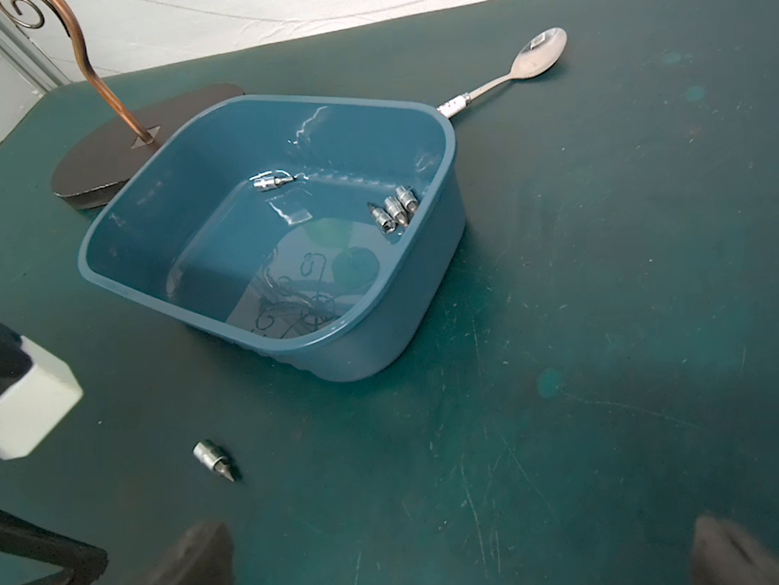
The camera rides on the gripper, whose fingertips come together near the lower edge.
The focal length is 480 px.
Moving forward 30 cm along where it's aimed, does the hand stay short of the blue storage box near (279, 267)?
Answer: no
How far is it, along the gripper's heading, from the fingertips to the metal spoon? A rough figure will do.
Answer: 37 cm
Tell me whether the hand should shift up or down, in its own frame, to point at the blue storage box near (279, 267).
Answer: down
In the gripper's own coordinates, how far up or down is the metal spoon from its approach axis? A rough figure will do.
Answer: up by 7 cm
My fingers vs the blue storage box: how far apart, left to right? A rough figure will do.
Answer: left by 12 cm
